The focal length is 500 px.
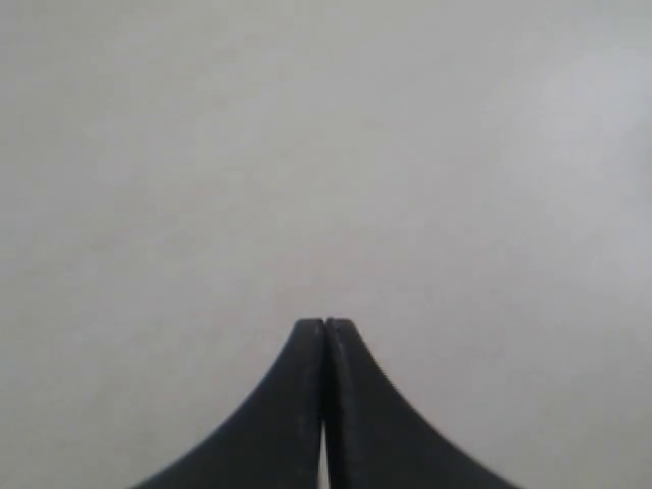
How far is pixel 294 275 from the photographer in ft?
0.904

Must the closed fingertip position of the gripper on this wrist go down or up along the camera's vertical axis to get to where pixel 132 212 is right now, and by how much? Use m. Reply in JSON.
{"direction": "up", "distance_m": 0.037}

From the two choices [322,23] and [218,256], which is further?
[322,23]

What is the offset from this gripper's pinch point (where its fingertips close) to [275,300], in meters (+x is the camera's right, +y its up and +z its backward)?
(-0.028, -0.010, -0.150)

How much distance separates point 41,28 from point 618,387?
392 millimetres

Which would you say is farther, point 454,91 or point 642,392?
point 454,91

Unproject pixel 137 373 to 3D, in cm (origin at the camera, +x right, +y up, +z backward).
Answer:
(-9.3, -7.5, -25.0)

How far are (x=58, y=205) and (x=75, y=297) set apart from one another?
0.172ft

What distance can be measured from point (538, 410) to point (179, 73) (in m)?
0.279

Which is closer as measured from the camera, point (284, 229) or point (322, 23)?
point (284, 229)

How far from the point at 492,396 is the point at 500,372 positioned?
1.4 cm

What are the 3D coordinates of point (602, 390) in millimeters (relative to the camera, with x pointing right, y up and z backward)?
(152, -92, -277)

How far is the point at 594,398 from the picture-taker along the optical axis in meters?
0.274

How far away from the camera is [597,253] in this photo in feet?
0.994

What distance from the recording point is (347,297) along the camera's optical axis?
0.902 ft

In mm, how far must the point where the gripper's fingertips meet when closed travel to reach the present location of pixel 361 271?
162

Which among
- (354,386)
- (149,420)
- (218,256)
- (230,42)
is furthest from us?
(230,42)

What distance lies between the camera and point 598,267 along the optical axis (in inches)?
11.82

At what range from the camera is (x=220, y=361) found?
257 mm

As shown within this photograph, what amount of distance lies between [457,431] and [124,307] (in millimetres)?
183

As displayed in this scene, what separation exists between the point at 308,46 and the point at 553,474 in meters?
0.281

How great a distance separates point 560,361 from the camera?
0.915 ft

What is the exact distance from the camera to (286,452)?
0.066 metres

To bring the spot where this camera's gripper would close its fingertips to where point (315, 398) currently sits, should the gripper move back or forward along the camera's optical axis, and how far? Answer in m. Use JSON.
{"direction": "back", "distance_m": 0.034}

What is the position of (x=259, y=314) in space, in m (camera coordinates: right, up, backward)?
(-0.035, -0.049, -0.266)

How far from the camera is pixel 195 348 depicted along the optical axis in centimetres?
25.7

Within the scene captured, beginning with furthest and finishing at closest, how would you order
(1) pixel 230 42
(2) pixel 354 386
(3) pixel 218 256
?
(1) pixel 230 42
(3) pixel 218 256
(2) pixel 354 386
